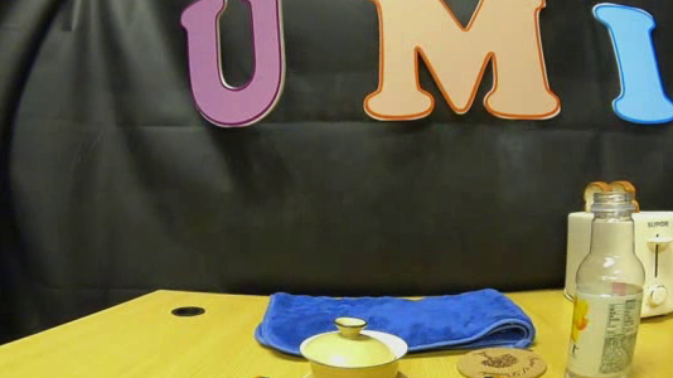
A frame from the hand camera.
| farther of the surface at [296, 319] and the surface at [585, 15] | the surface at [585, 15] |
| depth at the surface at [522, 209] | 63.2 cm |
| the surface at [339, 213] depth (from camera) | 69.3 cm |
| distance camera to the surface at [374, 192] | 67.4 cm |
